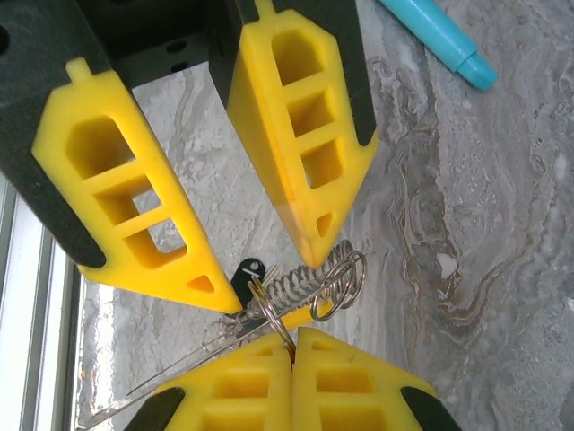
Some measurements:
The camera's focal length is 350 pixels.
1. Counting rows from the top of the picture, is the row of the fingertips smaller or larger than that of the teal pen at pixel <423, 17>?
The row number is larger for the fingertips.
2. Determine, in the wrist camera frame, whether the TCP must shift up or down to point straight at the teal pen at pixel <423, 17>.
Head up to aim at the teal pen at pixel <423, 17>.
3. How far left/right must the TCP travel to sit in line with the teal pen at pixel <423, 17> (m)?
Estimate: 0.141 meters to the right.
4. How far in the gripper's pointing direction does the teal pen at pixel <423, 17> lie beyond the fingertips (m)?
0.343 meters ahead.
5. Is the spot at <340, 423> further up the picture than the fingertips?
No.
